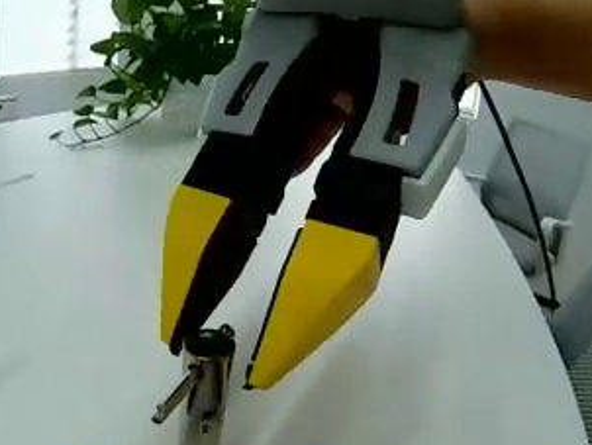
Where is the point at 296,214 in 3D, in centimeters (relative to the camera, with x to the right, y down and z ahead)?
(0.1, -0.8, 41.8)

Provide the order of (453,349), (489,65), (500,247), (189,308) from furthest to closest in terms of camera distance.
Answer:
(500,247) → (453,349) → (489,65) → (189,308)

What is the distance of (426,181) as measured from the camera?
0.11 metres

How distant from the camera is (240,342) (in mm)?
204

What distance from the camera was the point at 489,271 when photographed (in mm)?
364

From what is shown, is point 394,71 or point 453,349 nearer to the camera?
point 394,71

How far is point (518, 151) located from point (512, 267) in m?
1.55

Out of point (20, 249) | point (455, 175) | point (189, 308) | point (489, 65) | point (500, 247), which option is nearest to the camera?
point (189, 308)

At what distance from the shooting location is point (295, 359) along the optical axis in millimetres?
103

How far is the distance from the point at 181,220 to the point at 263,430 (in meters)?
0.09

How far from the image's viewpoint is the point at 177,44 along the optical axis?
0.69 metres

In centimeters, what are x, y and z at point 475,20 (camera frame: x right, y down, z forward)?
(8.1, -8.7, 15.2)

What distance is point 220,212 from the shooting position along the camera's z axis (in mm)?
118

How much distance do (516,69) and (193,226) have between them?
16.6 cm

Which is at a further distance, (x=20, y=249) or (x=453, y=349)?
(x=20, y=249)

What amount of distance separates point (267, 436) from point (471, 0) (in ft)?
0.66

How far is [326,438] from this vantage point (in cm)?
15.2

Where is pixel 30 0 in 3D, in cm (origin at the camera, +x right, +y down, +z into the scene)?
(-219.7, -215.7, 281.7)

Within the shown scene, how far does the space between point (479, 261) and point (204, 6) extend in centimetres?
70.9

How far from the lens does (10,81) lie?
306.4 cm

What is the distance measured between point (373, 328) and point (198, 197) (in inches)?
6.09

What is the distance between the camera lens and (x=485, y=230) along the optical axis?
1.638 feet

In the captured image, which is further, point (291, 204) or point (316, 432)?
point (291, 204)
